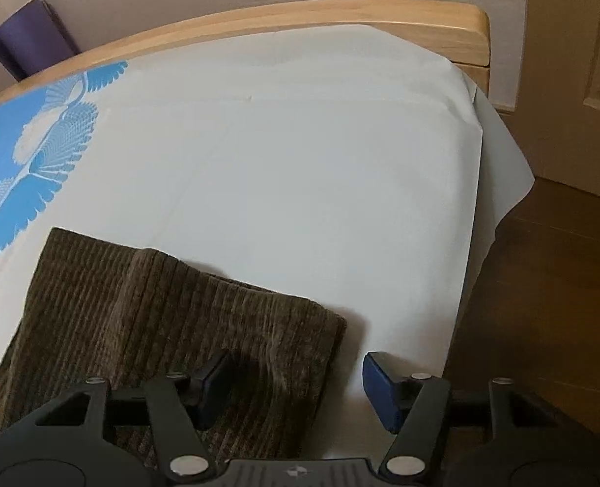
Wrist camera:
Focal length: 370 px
**Question:** Locate the white-and-blue bed sheet and estimate the distance from the camera (inches).
**Answer:** [278, 164], 10.3in

**Question:** Is the spot at [291, 150] more in the foreground than the dark brown wooden floor near [572, 287]? True or false?
**Answer:** True.

